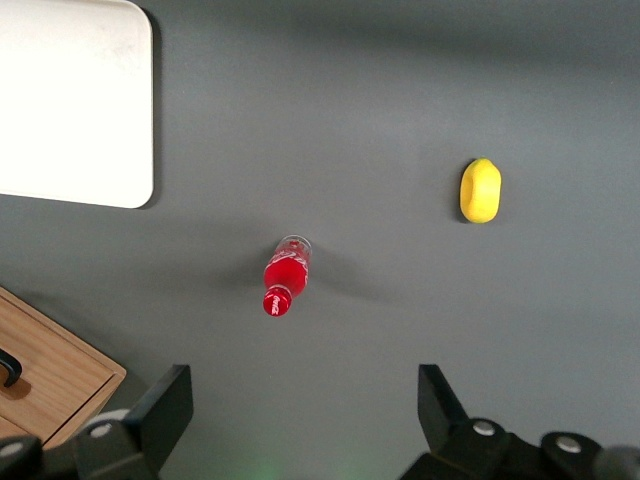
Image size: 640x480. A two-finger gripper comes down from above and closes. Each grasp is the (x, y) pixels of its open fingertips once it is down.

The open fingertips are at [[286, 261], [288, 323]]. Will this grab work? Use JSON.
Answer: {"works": true}

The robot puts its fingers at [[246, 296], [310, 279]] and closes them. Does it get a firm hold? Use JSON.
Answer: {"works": true}

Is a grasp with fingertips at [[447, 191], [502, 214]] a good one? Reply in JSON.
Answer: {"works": true}

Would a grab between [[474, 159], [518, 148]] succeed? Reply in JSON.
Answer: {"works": false, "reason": "finger_hits_object"}

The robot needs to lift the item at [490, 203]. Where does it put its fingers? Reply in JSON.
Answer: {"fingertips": [[461, 219], [495, 161]]}

